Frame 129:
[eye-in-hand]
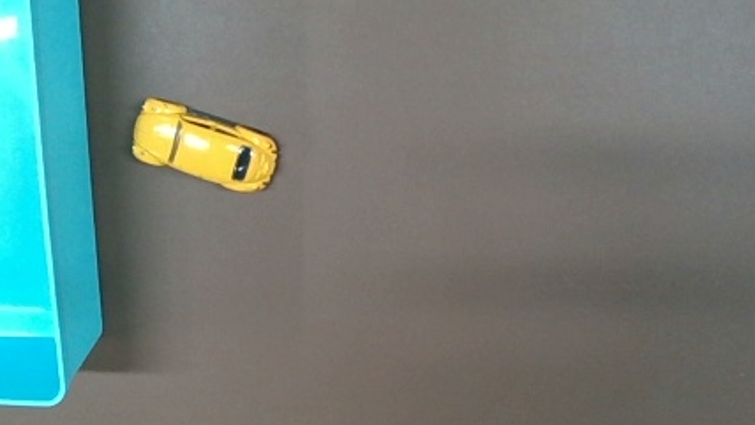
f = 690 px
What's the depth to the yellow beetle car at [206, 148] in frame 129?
approx. 0.487 m

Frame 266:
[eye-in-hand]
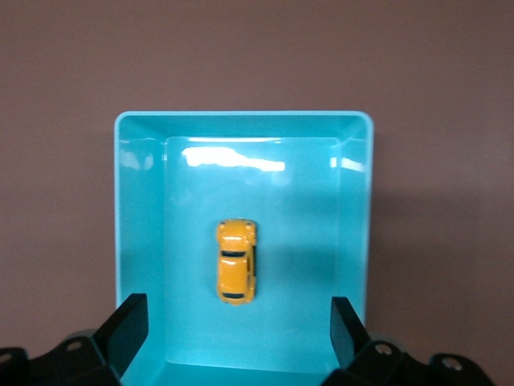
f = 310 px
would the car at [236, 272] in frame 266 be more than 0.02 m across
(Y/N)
Y

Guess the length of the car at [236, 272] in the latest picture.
approx. 0.104 m

